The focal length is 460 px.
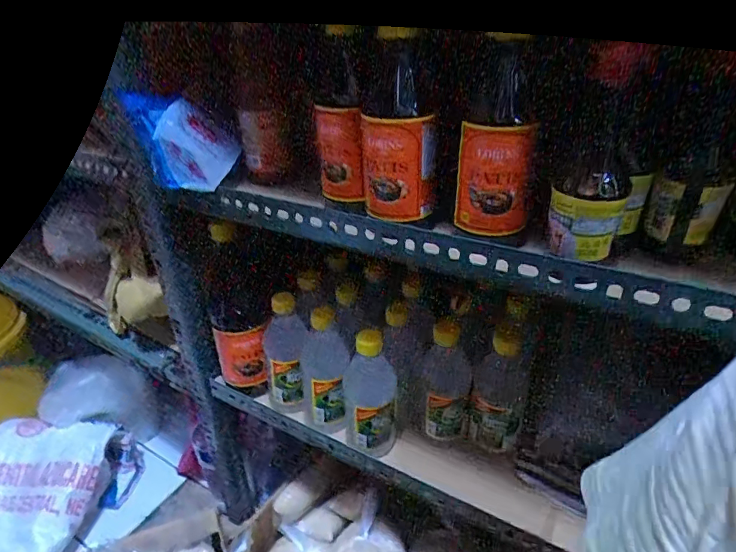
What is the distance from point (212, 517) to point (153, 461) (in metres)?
0.382

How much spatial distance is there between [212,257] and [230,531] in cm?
65.8

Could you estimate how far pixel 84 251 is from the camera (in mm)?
891

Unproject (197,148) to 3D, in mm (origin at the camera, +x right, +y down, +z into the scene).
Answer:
(-171, -128, 464)

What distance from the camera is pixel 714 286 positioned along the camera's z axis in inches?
11.16

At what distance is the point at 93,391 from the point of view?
100.0 cm

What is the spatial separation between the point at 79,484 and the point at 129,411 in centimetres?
17.3

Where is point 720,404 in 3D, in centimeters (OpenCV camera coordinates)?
(16.6, 6.0, 21.7)

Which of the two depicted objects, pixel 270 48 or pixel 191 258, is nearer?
pixel 270 48

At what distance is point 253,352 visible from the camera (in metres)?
0.624

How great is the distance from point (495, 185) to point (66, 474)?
95.1 cm

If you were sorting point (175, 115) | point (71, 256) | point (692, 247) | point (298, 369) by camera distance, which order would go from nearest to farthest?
point (692, 247), point (175, 115), point (298, 369), point (71, 256)

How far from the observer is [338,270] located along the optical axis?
504 mm

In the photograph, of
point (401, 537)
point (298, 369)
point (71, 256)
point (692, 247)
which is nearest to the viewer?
point (692, 247)

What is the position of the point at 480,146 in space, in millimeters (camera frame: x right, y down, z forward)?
(80, -92, 327)

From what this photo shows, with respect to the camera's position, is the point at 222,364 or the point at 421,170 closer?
the point at 421,170

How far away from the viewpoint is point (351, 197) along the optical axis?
1.364 feet

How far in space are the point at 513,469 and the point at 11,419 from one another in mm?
1005

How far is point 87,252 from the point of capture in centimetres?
88.9

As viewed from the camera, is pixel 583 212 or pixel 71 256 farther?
pixel 71 256

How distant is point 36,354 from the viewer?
109.7 cm

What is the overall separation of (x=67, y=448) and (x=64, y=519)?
4.97 inches

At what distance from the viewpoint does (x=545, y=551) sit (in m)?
0.462
